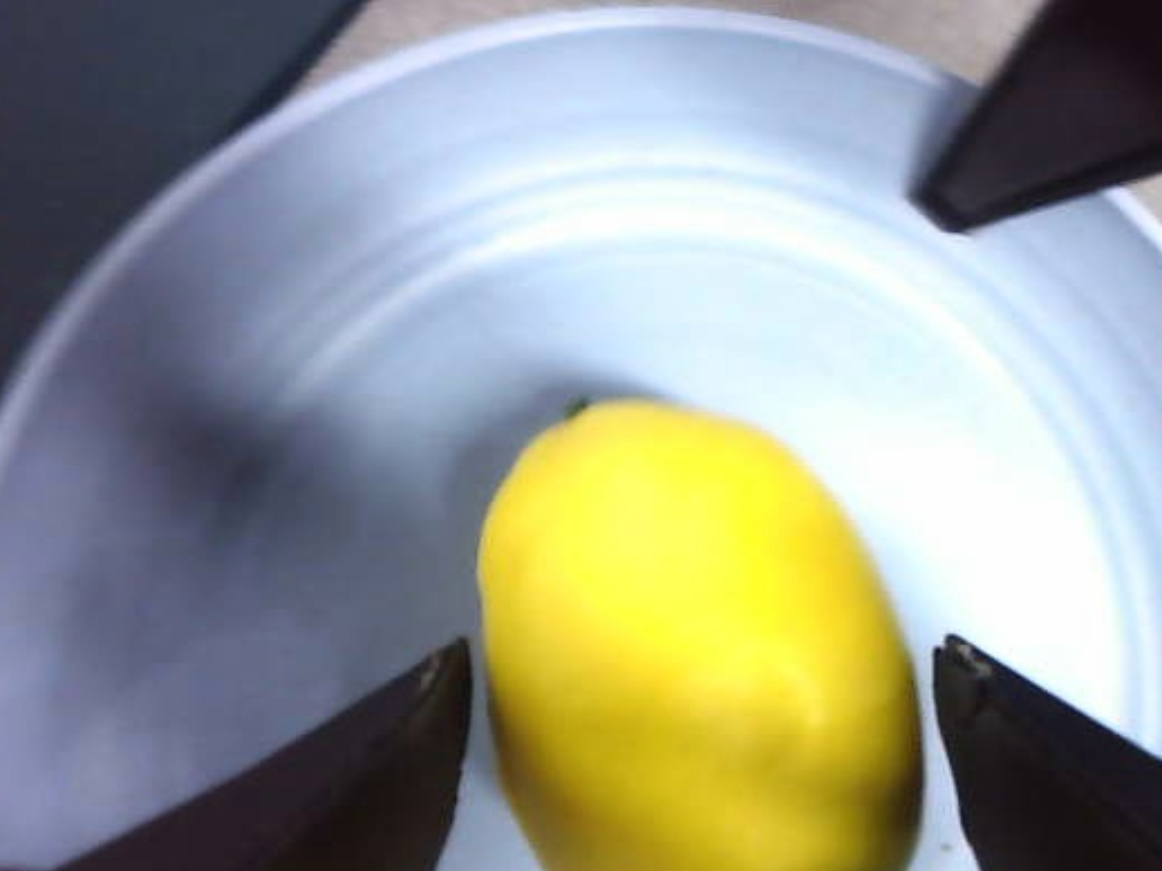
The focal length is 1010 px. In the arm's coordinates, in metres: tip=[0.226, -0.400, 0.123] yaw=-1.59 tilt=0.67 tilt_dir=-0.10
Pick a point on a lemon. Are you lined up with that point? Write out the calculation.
Lemon: at (692, 692)
Spot straight below the gripper: (714, 711)
Gap right in the picture ≈ -0.003 m
Gap up in the picture ≈ 0.001 m
Picture right, in the arm's axes = (cos(yaw), sin(yaw)) = (cos(-1.59), sin(-1.59)) = (-0.019, -1.000)
Picture up, in the arm's axes = (-sin(yaw), cos(yaw)) = (1.000, -0.019)
Move = gap right × picture right + gap up × picture up = -0.003 × (-0.019, -1.000) + 0.001 × (1.000, -0.019) = (0.001, 0.003) m
Target = tip + move = (0.226, -0.400) + (0.001, 0.003) = (0.227, -0.397) m
Length of the move = √(0.001² + 0.003²) = 0.003 m
Lined up (within 0.02 m)? 0.003 < 0.02, so yes
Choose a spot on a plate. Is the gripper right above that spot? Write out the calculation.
Plate: at (872, 220)
Spot straight below the gripper: (714, 711)
Gap right in the picture ≈ 0.034 m
Gap up in the picture ≈ 0.096 m
Picture right, in the arm's axes = (cos(yaw), sin(yaw)) = (cos(-1.59), sin(-1.59)) = (-0.019, -1.000)
Picture up, in the arm's axes = (-sin(yaw), cos(yaw)) = (1.000, -0.019)
Move = gap right × picture right + gap up × picture up = 0.034 × (-0.019, -1.000) + 0.096 × (1.000, -0.019) = (0.095, -0.036) m
Target = tip + move = (0.226, -0.400) + (0.095, -0.036) = (0.321, -0.436) m
Length of the move = √(0.095² + (-0.036)²) = 0.102 m
Lined up (within 0.02 m)? 0.102 ≥ 0.02, so no
